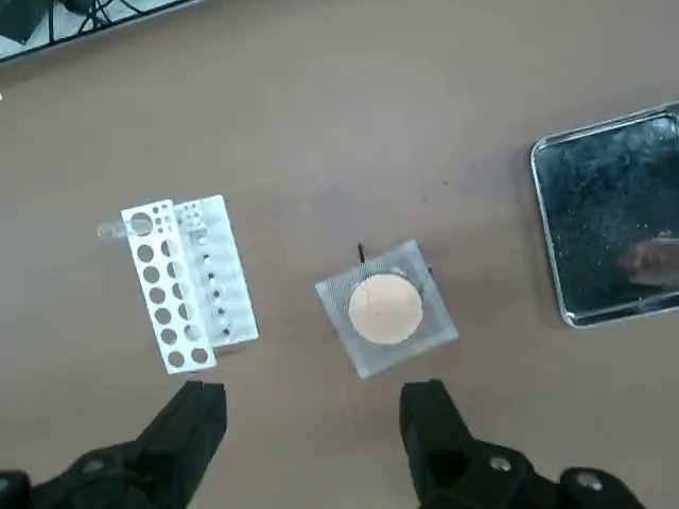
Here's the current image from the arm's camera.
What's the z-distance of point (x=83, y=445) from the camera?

approximately 68.3 cm

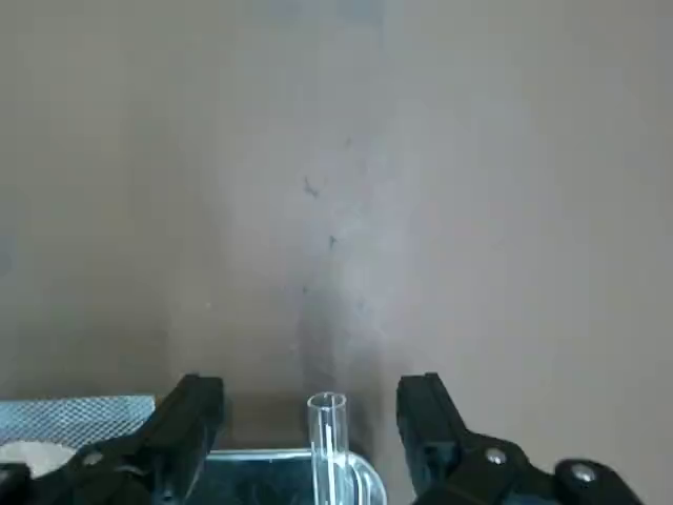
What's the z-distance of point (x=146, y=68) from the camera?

approximately 24.4 cm

